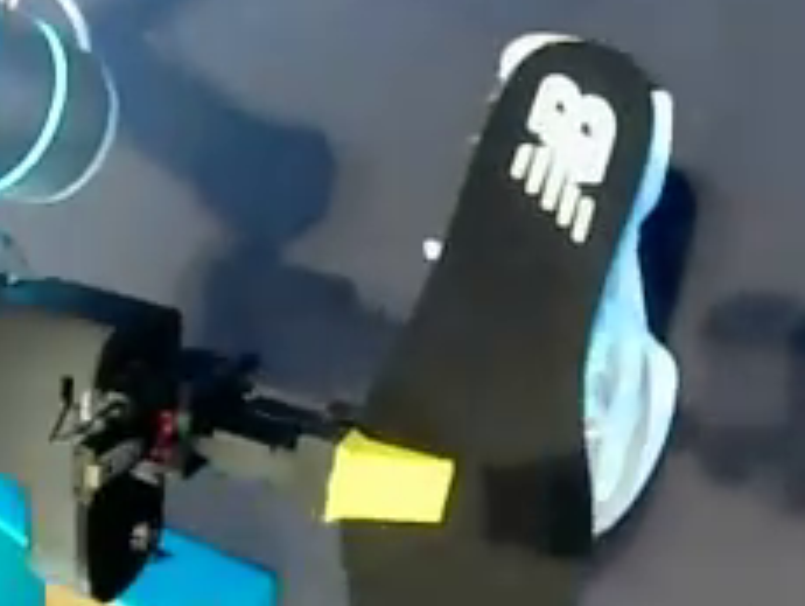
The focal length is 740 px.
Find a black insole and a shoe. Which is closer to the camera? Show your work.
Black insole: at (467, 597), depth ≈ 24.6 cm
Shoe: at (628, 401), depth ≈ 40.0 cm
Compare the depths: 24.6 < 40.0
Answer: black insole
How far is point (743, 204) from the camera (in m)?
0.427
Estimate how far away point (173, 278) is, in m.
0.633
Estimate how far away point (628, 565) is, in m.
0.452
